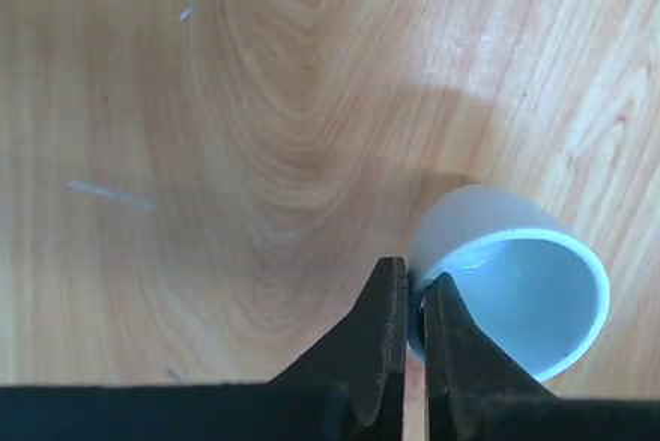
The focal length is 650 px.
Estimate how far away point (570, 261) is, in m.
0.147
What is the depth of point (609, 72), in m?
0.176
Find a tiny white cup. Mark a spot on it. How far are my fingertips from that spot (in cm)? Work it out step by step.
Where the fingertips would meet: at (417, 280), depth ≈ 14.9 cm
Tiny white cup: at (529, 276), depth ≈ 16.1 cm
Forward = object depth - fingertip depth = 16.1 - 14.9 = 1.2 cm
Right of the fingertips ≈ 2.8 cm
Down from the fingertips ≈ 0.0 cm
Distance = √(forward² + right² + down²) = √(1.2² + 2.8² + 0.0²) = 3.0 cm
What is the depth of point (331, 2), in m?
0.159
